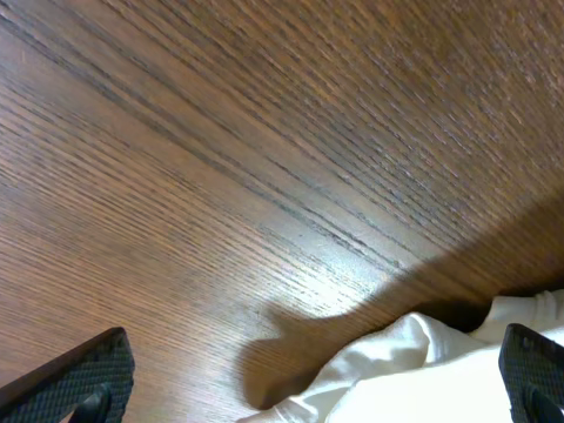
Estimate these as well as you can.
In which direction and by how much should the end effector translate sideways to align with the white cloth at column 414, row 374 (cm)? No need to be exact. Format: JSON Positive means left.
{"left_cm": -4}
Looking through the gripper camera, what's the vertical distance between the gripper's aim line and the white cloth (cm)? No need to be exact. Format: JSON Use signs: + is down.
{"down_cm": 4}
How far in front of the end effector tip, along its axis, is the white cloth (cm)? No need to be exact. Format: JSON
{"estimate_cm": 3}
